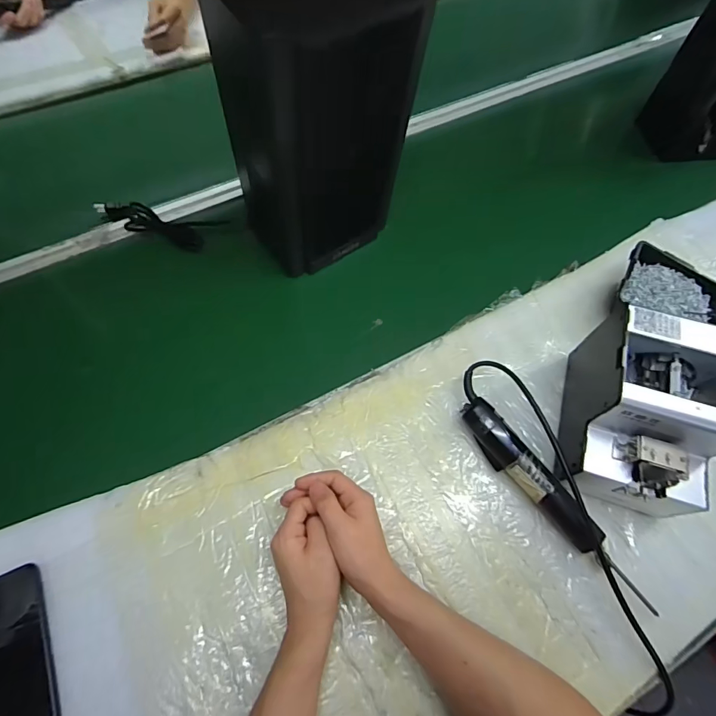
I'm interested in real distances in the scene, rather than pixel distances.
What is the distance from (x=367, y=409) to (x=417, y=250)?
34.7 cm

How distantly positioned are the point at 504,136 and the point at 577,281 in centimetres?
32.5

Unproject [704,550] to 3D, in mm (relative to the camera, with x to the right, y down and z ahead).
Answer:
(398, 221, 483)

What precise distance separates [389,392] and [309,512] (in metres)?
0.192

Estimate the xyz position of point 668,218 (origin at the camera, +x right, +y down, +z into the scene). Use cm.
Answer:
(52.7, -23.6, 71.2)

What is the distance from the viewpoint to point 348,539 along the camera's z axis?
402mm

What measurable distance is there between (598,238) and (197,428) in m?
0.777

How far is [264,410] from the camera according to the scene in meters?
0.838

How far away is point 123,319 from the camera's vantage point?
0.704 metres

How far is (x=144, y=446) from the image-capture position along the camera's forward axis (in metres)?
0.736

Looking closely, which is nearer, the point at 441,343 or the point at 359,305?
the point at 441,343

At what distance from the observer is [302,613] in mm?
386

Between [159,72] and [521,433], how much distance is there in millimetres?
1017

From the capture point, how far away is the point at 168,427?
0.763 m

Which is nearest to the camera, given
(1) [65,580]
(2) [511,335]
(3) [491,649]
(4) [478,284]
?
(3) [491,649]

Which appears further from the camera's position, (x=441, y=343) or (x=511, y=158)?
(x=511, y=158)

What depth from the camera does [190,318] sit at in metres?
0.769

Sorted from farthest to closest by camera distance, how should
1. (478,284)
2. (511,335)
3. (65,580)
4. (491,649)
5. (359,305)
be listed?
(359,305) → (478,284) → (511,335) → (65,580) → (491,649)

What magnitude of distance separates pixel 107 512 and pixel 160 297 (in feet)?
1.246

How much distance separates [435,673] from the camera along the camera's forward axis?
1.255ft

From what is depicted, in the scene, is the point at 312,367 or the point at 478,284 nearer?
the point at 478,284

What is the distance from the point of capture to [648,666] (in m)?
0.423

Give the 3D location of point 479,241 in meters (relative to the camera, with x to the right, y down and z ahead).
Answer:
(0.200, -0.192, 0.693)
